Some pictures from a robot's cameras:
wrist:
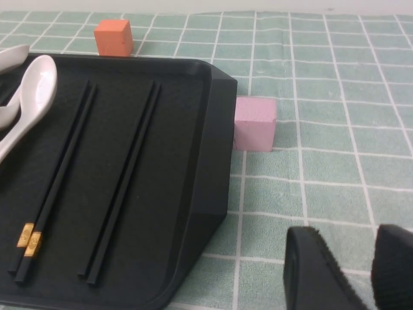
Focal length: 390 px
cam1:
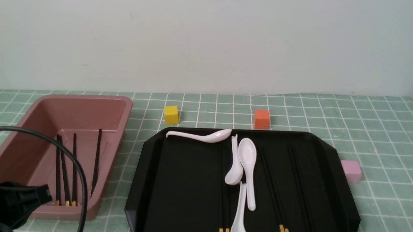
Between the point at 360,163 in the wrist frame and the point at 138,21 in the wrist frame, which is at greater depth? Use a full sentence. Comparing how far the point at 360,163 in the wrist frame and the point at 138,21 in the wrist frame are from the camera, the farther is the point at 138,21 in the wrist frame.
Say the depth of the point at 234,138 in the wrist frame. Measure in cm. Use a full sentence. The range from the camera to the point at 234,138 in the wrist frame is 38.0 cm.
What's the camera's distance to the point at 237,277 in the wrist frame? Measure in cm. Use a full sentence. From where the picture was taken, the point at 237,277 in the wrist frame is about 28.2 cm away.
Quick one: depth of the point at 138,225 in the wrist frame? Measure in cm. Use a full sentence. The point at 138,225 in the wrist frame appears at a camera distance of 31.1 cm.
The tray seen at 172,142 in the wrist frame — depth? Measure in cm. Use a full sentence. The distance between the camera and the tray seen at 172,142 in the wrist frame comes out to 38.7 cm.
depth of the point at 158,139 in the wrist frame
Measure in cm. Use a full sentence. From the lens, the point at 158,139 in the wrist frame is about 39.2 cm away.
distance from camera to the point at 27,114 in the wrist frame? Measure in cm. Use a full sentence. The camera sees the point at 27,114 in the wrist frame at a depth of 40.0 cm.
